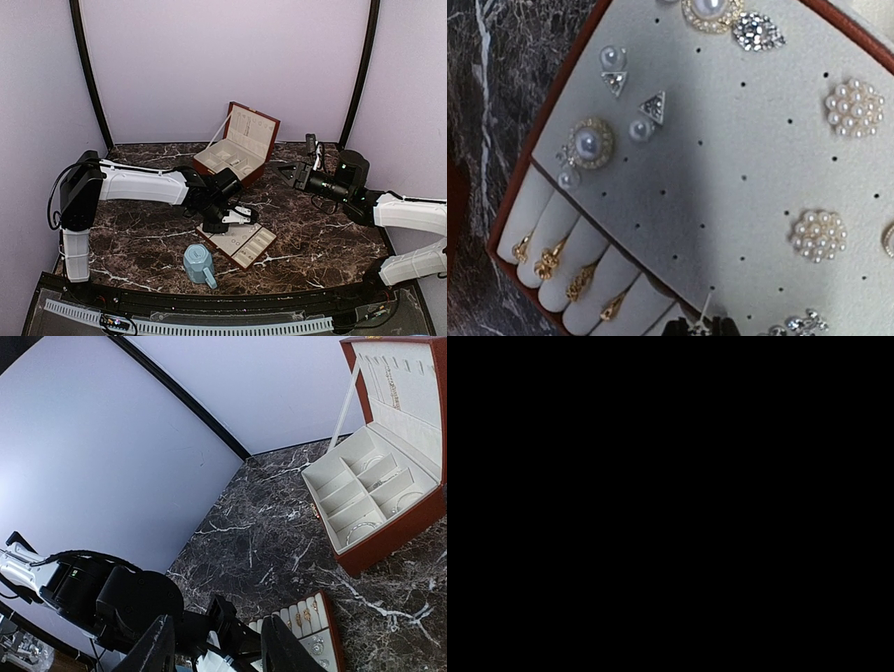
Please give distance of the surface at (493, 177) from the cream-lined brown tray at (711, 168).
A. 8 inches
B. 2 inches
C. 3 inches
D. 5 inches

D.

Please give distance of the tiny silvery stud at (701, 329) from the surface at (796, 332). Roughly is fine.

1 inch

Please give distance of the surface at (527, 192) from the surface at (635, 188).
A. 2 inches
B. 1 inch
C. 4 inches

A.

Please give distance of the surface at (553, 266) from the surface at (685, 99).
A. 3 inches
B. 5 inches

A.

